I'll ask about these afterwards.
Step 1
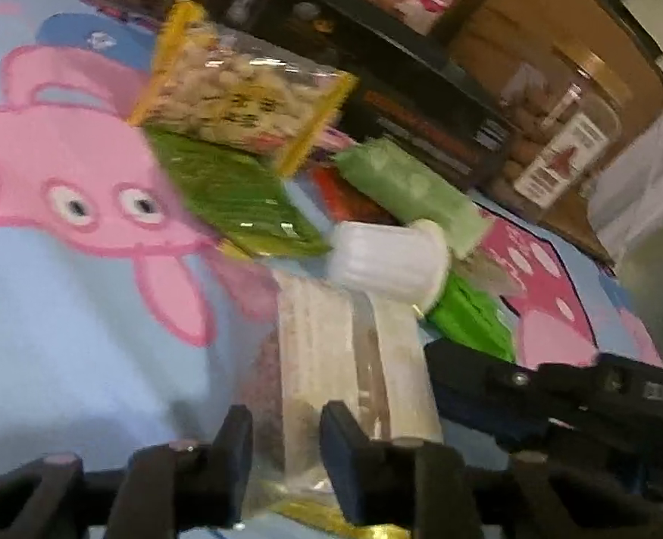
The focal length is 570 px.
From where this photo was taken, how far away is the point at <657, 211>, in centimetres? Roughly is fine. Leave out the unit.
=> 71
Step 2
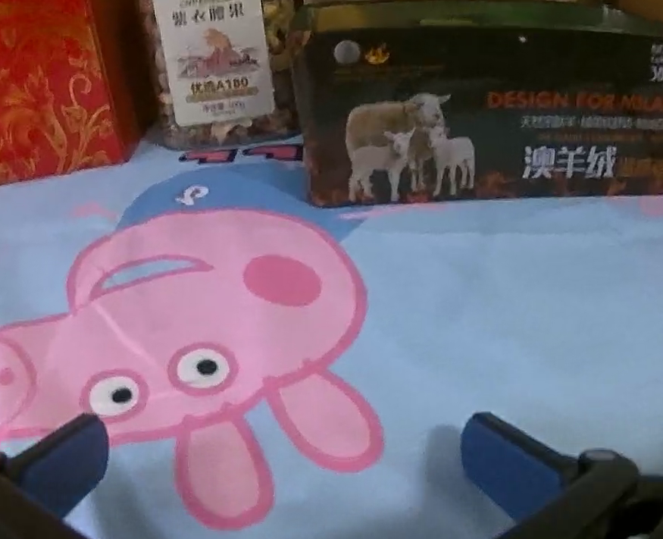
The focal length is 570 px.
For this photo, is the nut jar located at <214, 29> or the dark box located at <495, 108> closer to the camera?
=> dark box
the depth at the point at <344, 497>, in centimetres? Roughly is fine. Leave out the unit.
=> 14
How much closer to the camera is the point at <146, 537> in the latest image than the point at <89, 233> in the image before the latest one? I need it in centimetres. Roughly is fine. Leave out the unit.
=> 5
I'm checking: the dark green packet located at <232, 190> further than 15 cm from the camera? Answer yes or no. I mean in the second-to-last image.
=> yes
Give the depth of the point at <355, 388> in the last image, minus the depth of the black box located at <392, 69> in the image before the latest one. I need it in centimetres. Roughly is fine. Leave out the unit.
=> -14
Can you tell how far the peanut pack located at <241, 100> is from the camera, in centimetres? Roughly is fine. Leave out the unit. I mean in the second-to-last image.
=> 24
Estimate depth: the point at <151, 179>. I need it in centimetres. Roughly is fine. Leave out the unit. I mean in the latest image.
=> 31
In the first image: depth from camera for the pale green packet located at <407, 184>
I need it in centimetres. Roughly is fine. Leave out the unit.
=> 28
